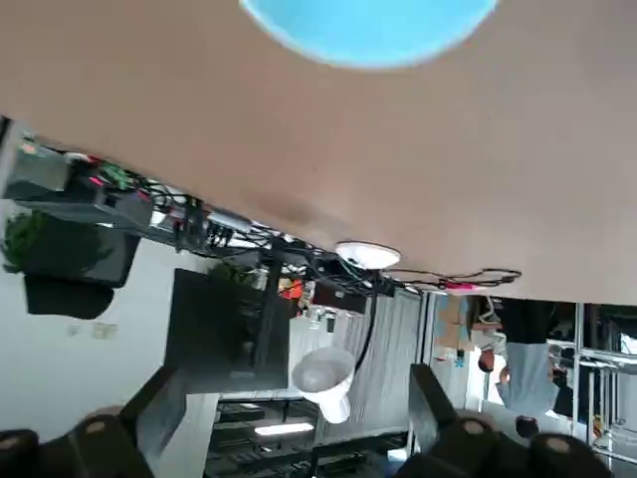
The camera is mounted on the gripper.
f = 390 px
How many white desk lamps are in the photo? There is one white desk lamp.
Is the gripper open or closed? It is open.
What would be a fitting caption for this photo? An upside-down view of a cluttered desk with a lamp, monitors and cables, with people in the background.
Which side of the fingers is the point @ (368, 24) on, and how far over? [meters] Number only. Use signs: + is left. -0.035
